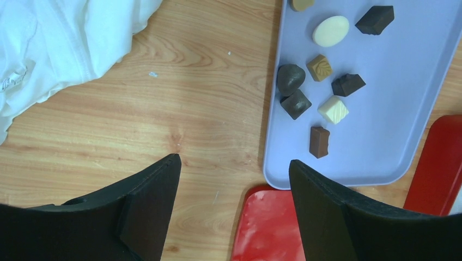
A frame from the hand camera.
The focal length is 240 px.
Suppose the tray at (400, 59) gets nudged to the right in the picture; would it end up more centred? Answer in JSON.
Answer: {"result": "no"}
Does dragging the chocolate at (377, 18) rightward take it away from the middle of the image? Answer in JSON.
Answer: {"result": "yes"}
